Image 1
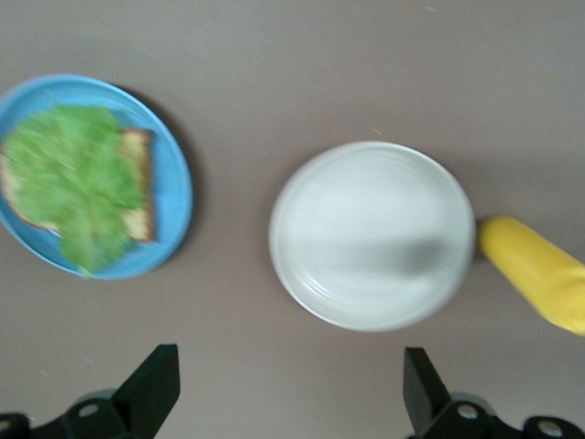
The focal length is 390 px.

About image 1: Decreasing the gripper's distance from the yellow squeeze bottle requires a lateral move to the right.
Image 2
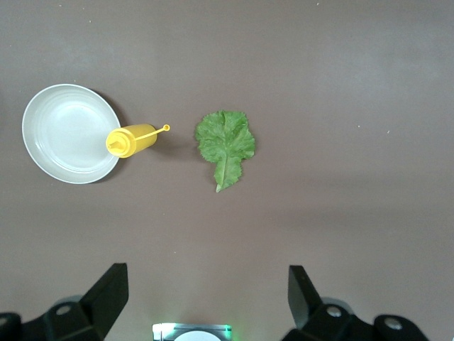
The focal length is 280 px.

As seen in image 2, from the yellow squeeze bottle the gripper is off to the right.
